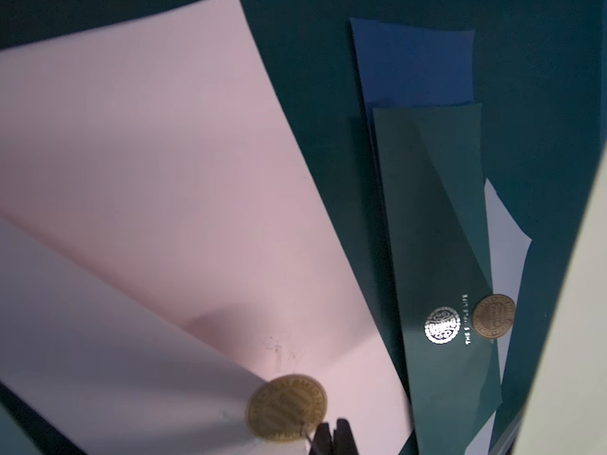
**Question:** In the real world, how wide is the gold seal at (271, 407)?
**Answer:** 28 mm

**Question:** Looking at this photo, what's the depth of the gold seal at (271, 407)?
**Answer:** It's 109 mm away.

